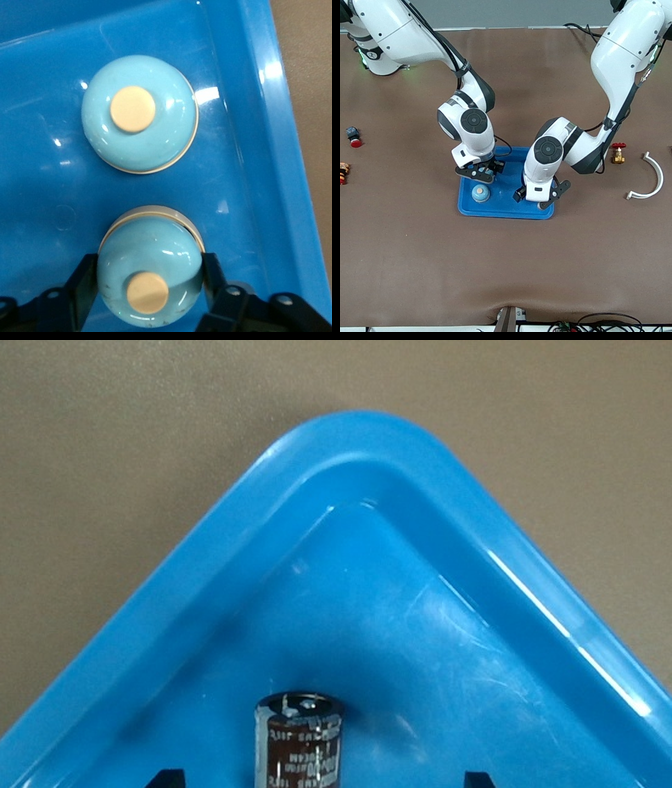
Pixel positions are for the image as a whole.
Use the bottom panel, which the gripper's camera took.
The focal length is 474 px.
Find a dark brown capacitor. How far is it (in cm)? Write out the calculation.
Location: (299, 778)
Edge pixels: (256, 771), (338, 772)
Size in the image = sqrt((338 - 256)^2 + (772 - 771)^2) = 82 px
Physical size ≈ 2.7 cm
Distance from the camera = focal length * physical size / size in the image = 474 * 2.7 / 82 = 15.6 cm
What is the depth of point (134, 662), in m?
0.139
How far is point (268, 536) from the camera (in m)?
0.143
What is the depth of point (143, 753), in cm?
17.4
